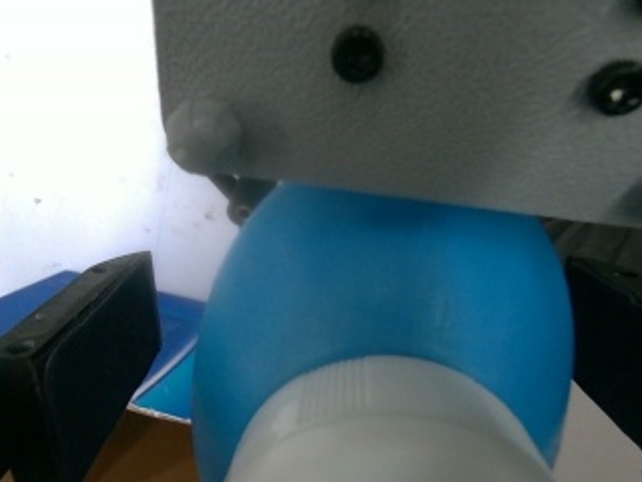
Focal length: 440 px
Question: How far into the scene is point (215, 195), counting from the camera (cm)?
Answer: 37.6 centimetres.

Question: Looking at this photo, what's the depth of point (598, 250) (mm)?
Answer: 464 millimetres.

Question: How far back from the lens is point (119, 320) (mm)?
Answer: 93 millimetres.

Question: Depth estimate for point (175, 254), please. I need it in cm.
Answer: 38.9 centimetres.

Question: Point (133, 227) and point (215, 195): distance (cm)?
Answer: 8.2 centimetres.

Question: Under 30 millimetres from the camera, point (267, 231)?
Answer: No.

